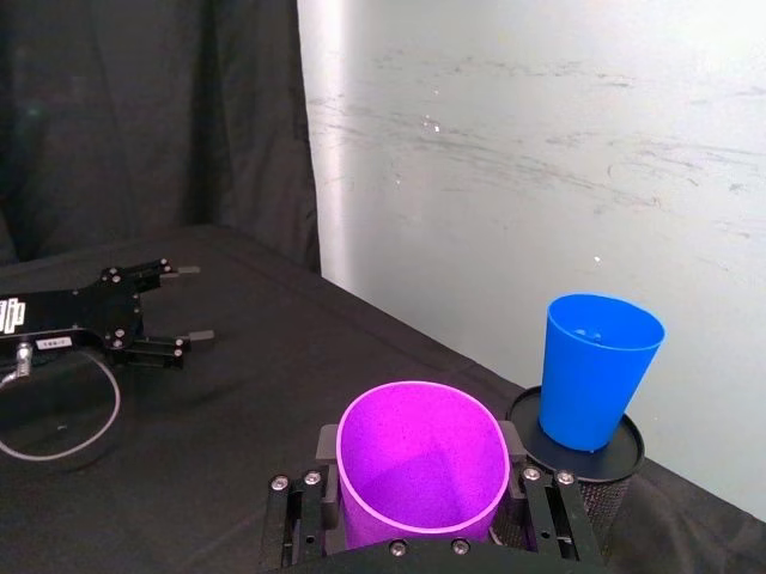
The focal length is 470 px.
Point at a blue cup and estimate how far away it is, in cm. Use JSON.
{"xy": [587, 359], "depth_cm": 25.1}
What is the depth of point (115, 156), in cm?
75.2
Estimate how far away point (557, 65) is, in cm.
64.4
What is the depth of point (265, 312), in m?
0.60
